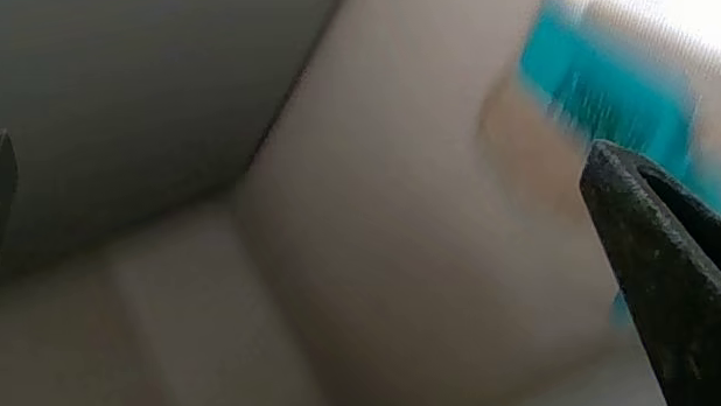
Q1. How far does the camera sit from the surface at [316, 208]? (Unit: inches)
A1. ~19.7 in

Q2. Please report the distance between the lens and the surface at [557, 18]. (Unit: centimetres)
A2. ~31.8 cm

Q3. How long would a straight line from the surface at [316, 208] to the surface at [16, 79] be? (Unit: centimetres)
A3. ~24.1 cm

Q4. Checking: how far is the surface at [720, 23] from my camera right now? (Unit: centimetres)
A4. ~27.5 cm

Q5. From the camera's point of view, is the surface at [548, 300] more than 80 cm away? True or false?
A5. false

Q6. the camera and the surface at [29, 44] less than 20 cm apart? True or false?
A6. false

